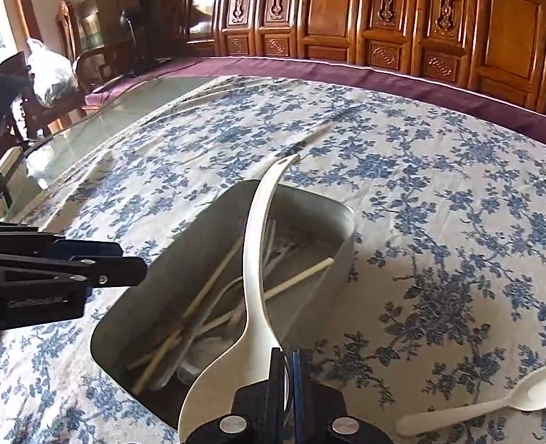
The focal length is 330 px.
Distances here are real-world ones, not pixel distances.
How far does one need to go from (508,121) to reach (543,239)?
683 mm

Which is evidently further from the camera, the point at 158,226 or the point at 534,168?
the point at 534,168

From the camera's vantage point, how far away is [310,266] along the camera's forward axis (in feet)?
0.937

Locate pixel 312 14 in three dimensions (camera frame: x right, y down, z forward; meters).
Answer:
(0.150, -0.888, 1.201)

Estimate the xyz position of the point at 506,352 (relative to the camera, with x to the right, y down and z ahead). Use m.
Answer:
(0.188, 0.096, 0.202)

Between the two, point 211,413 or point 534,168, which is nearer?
point 211,413

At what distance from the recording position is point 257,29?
1.366 meters

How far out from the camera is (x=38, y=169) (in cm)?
58.6

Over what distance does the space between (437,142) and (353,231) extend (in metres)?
0.307

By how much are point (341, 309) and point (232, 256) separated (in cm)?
11.4

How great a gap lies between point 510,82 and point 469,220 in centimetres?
97.3

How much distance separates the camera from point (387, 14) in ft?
3.393

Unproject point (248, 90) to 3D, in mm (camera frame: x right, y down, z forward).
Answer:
(-54, -281, 667)

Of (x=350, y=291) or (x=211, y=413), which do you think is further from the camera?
(x=350, y=291)

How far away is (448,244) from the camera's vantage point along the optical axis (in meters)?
0.295

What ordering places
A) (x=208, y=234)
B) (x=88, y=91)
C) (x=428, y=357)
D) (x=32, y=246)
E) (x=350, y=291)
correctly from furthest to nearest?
(x=88, y=91), (x=208, y=234), (x=350, y=291), (x=428, y=357), (x=32, y=246)

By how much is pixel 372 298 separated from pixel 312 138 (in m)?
0.282

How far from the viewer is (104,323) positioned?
20.7 centimetres

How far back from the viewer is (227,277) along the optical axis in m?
0.291

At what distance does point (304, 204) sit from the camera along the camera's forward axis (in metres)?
0.294

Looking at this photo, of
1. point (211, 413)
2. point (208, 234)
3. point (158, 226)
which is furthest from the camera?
point (158, 226)

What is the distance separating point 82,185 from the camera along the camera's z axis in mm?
453

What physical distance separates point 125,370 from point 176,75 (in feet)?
4.596
